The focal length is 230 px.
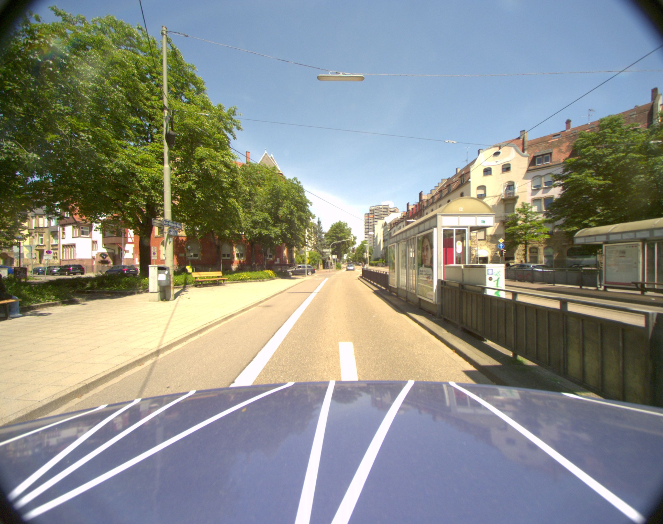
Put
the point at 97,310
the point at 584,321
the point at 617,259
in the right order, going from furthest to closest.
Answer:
the point at 617,259 > the point at 97,310 > the point at 584,321

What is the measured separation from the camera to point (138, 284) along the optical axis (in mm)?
10734

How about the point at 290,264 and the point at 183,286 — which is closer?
the point at 183,286

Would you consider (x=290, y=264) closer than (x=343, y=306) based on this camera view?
No

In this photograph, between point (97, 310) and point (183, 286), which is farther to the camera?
point (183, 286)

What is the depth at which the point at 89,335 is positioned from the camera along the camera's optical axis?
5114mm

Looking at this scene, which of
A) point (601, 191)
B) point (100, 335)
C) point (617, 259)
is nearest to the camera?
point (100, 335)

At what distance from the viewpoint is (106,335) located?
5.07m

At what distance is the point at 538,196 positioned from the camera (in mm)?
33938

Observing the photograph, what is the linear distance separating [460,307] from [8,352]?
8.23 m

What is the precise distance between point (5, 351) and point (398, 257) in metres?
10.1

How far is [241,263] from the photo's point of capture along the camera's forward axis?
36.3 meters

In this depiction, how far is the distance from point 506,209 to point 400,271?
37.8 metres

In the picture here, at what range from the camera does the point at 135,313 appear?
7.24m

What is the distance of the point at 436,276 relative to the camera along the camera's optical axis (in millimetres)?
5606

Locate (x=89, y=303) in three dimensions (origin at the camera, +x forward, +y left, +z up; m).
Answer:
(8.65, 9.06, -1.43)

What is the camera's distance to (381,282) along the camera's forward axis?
13.2 meters

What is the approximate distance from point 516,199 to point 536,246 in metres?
7.64

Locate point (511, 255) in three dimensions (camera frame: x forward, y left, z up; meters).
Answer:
(36.15, -27.75, 1.35)

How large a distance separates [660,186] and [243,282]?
3057 cm

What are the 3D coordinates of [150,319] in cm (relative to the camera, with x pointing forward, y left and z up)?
(656, 512, -154)

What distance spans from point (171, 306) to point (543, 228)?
41933mm

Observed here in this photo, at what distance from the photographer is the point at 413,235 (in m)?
7.38
